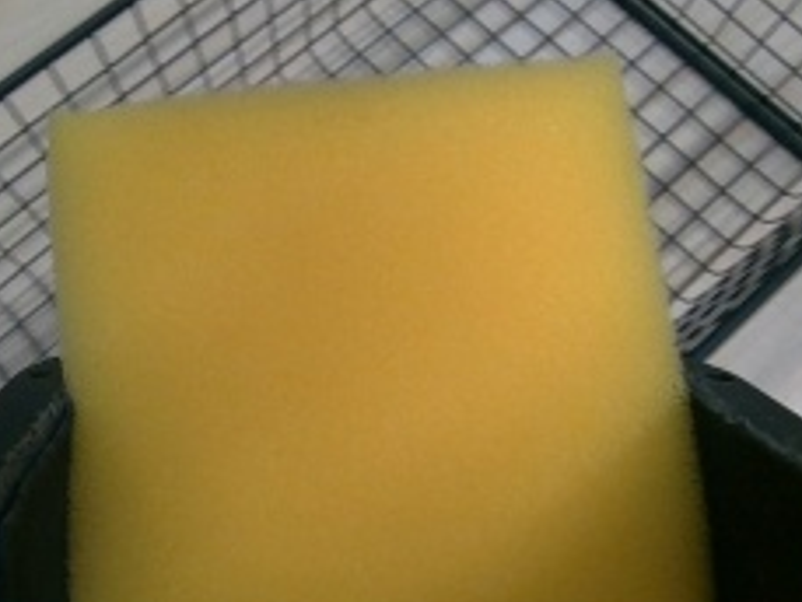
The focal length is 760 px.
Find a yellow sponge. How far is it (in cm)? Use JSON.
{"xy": [372, 435], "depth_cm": 8.2}
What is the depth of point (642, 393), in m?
0.083
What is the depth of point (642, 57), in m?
0.257
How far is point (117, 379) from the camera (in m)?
0.084
